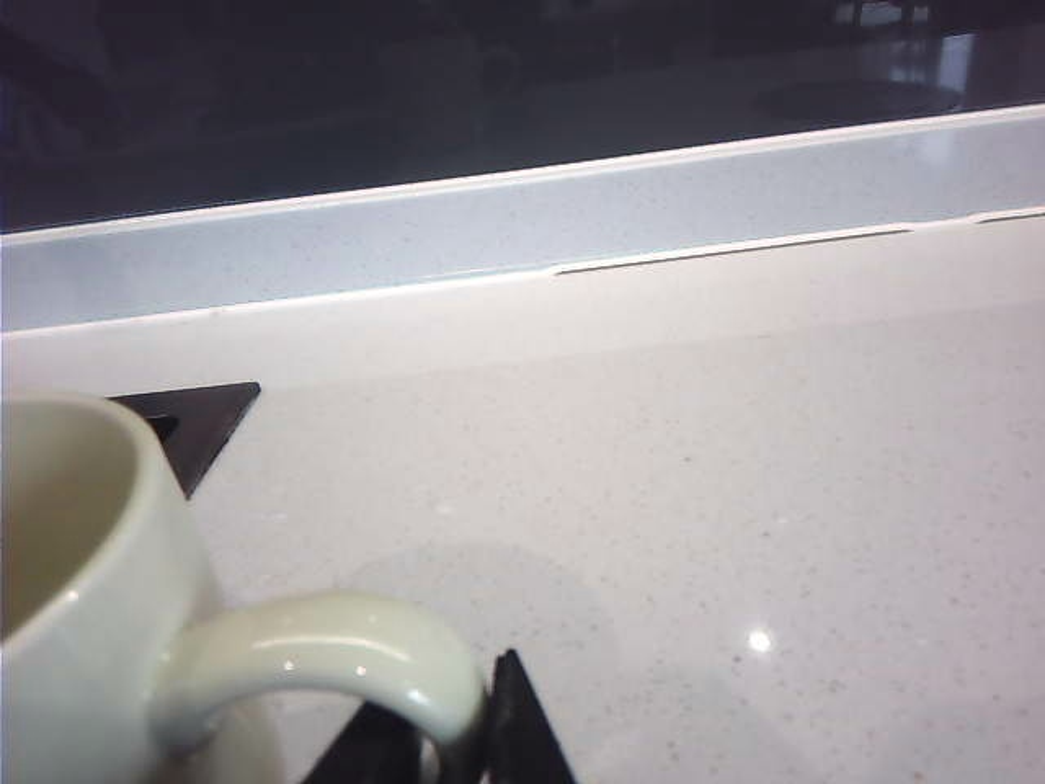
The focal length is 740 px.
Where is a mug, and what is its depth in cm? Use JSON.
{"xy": [133, 681], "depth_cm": 8.4}
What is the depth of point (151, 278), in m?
0.412
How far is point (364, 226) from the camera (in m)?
0.401
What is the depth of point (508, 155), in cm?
40.6
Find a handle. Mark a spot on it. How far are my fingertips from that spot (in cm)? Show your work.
Where the fingertips would meet: at (462, 678), depth ≈ 9.6 cm
Handle: at (376, 649), depth ≈ 8.6 cm
Ahead = object depth - fingertip depth = 8.6 - 9.6 = -1.0 cm
Right of the fingertips ≈ -0.9 cm
Down from the fingertips ≈ -0.7 cm
Distance = √(ahead² + right² + down²) = √((-1.0)² + (-0.9)² + (-0.7)²) = 1.5 cm
